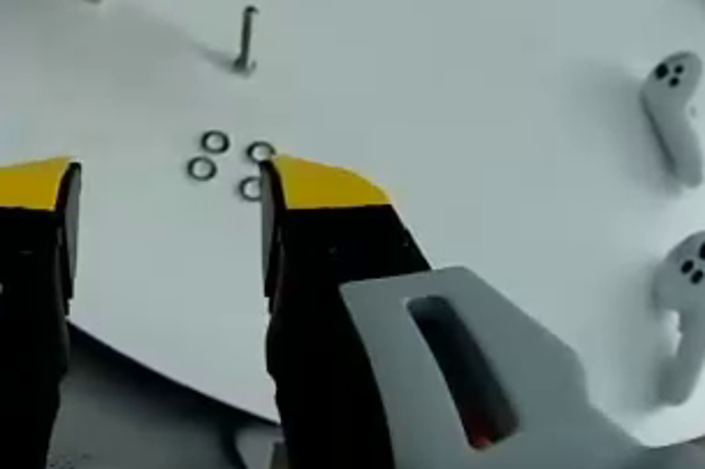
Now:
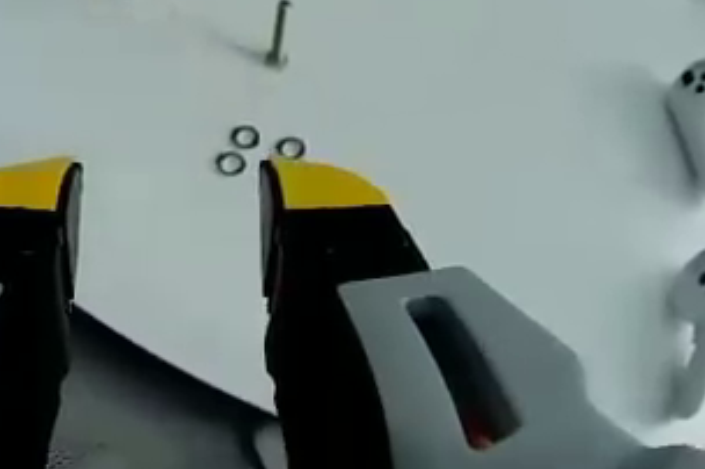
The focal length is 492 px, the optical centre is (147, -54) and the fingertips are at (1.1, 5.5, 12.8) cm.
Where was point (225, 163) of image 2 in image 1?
[196, 168]
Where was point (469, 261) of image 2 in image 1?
[466, 260]
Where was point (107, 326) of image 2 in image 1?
[90, 335]
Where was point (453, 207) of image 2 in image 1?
[437, 200]
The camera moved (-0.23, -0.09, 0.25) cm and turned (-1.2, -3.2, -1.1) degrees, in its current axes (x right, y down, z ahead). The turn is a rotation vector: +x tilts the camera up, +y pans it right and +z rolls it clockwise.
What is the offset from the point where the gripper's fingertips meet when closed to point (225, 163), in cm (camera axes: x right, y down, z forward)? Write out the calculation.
Same point in image 1: (196, 168)
Lens distortion: too large to triangulate
Estimated depth: about 27.3 cm
Right of the camera: about 4.7 cm
Down from the camera: about 13.0 cm
From the fingertips = (right, down, depth) - fingertips = (4.7, 13.0, 27.3) - (1.1, 5.5, 12.8) = (3.6, 7.5, 14.5) cm
Would closing now pinch that exact spot? no
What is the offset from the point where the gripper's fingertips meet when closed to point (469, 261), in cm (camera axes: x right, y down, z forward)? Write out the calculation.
Same point in image 1: (466, 260)
Lens distortion: too large to triangulate
Estimated depth: about 19.1 cm
Right of the camera: about 18.3 cm
Down from the camera: about 17.9 cm
From the fingertips = (right, down, depth) - fingertips = (18.3, 17.9, 19.1) - (1.1, 5.5, 12.8) = (17.2, 12.4, 6.3) cm
Would closing now pinch that exact spot? no
